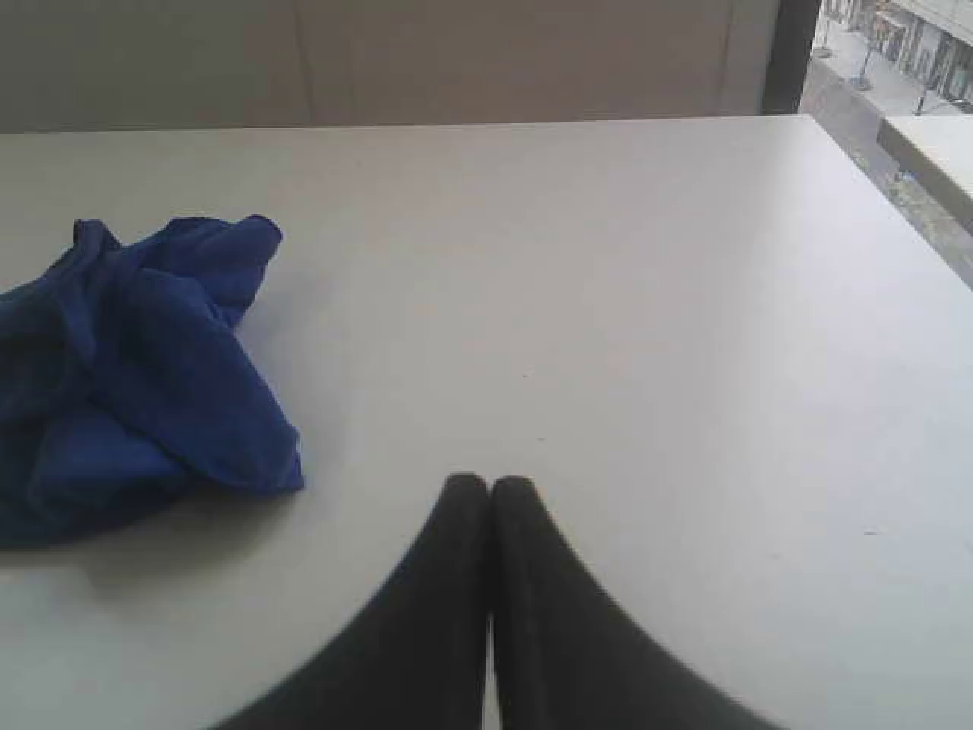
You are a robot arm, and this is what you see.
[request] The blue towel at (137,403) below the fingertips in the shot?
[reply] no
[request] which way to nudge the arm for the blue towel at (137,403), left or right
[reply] left
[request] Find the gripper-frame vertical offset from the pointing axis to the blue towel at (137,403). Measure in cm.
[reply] down by 7 cm
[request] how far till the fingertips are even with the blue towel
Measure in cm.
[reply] 20 cm
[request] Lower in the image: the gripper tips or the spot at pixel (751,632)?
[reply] the spot at pixel (751,632)
